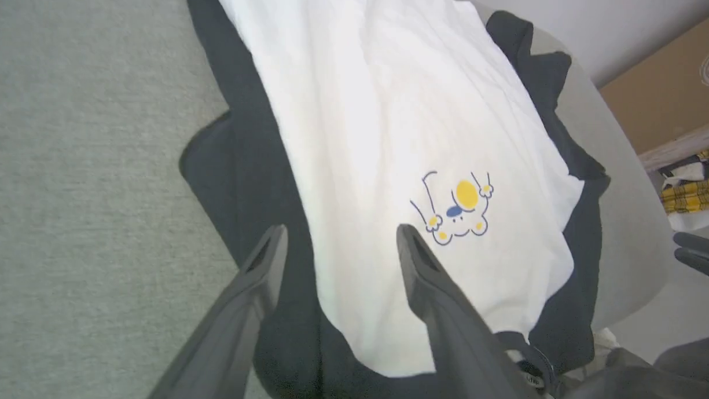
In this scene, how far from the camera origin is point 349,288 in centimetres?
17.2

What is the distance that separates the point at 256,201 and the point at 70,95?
0.113 metres

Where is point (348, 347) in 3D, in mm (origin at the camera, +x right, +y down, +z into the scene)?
(-4, 84, 161)

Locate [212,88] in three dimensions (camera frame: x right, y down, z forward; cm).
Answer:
(-8.9, -6.9, 17.4)

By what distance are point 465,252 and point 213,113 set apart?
0.653ft

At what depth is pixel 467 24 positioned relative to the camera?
0.367 metres

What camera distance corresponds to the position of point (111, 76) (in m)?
0.153

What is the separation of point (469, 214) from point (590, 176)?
0.581 ft

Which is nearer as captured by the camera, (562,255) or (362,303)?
(362,303)

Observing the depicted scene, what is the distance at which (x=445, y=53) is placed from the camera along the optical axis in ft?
0.973

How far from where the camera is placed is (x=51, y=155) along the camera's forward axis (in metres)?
0.131

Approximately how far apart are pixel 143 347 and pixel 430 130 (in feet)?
0.762

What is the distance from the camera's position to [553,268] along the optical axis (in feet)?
0.846

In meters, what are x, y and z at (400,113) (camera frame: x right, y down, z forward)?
(0.037, -0.070, 0.230)

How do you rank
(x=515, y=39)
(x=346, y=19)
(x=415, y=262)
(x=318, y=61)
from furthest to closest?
(x=515, y=39) → (x=346, y=19) → (x=318, y=61) → (x=415, y=262)

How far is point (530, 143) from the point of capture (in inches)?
11.58

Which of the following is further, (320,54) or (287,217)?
(320,54)

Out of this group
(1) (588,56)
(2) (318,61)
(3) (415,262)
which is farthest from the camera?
(1) (588,56)

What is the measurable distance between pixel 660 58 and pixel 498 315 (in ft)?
3.482

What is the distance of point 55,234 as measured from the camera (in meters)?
0.124

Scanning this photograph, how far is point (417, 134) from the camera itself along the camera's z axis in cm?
23.0

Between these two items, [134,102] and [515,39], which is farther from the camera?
[515,39]

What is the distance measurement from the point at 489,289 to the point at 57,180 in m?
0.275
